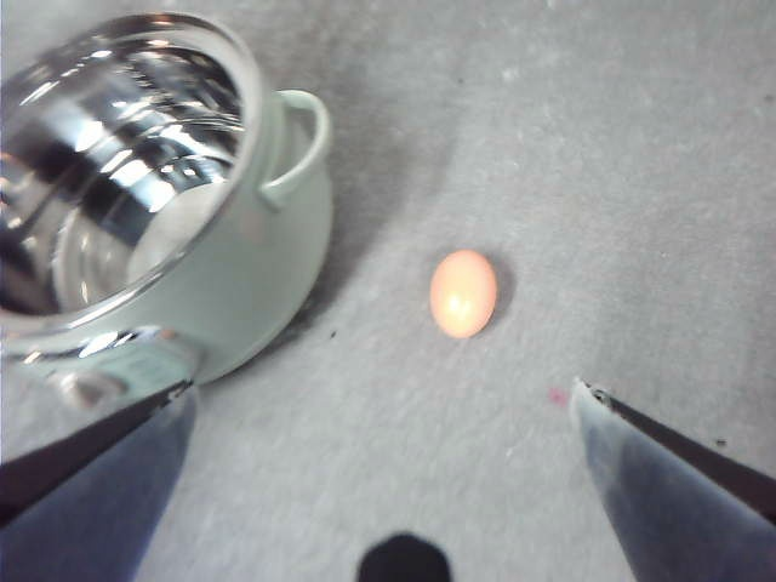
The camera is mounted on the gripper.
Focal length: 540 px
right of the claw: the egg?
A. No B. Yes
B.
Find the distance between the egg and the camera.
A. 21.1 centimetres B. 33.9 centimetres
B.
